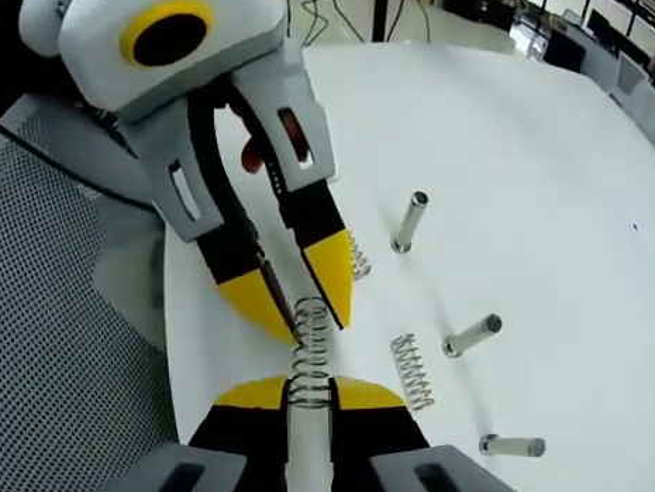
Now find how far the spot at pixel <128, 175> is from the pins at <471, 336>. Tell me briefly. Answer: 28.7 centimeters or so.
Identify the one closer to the camera: the spot at pixel <519, 68> or the pins at <471, 336>. Tell me briefly. Answer: That's the pins at <471, 336>.
Of the two, the spot at pixel <262, 344> and the spot at pixel <297, 136>, which is closest to the camera? Tell me briefly. Answer: I'd say the spot at pixel <297, 136>.
Say which is nearer to the lens: the spot at pixel <171, 124> or the spot at pixel <476, 144>. Tell me briefly. Answer: The spot at pixel <171, 124>, it seems.
What depth does the camera see the spot at pixel <354, 59> at? Tell me briefly. Answer: About 42.1 centimeters from the camera.
Can you tell how far the spot at pixel <128, 175> is from the camera? Tell me briefly. Answer: Depth: 21.2 centimeters.
Not the pixel distance, the real one: how far is the spot at pixel <354, 59> from the spot at pixel <262, 344>? Tell me briefly. Answer: Around 44.6 centimeters, point to point.
